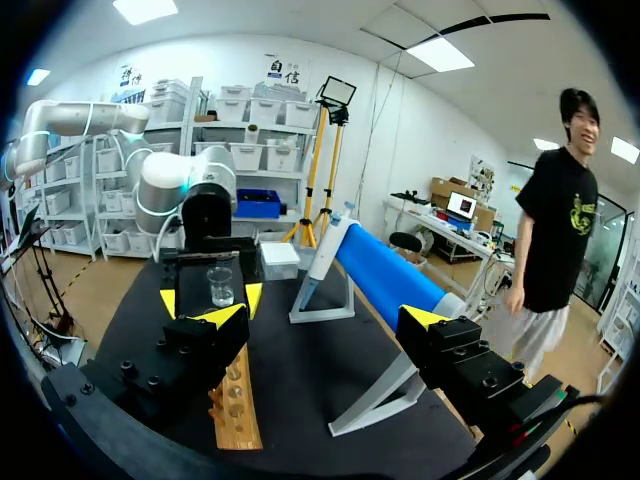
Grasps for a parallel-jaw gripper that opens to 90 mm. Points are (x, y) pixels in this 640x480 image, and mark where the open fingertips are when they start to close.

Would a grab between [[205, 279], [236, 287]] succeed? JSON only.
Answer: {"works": true}

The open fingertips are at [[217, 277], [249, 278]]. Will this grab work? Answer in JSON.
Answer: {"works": false, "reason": "finger_hits_object"}

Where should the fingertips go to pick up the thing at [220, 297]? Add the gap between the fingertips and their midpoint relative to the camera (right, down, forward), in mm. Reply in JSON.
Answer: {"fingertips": [[204, 285], [236, 282]], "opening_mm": 82, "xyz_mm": [-255, 122, 464]}

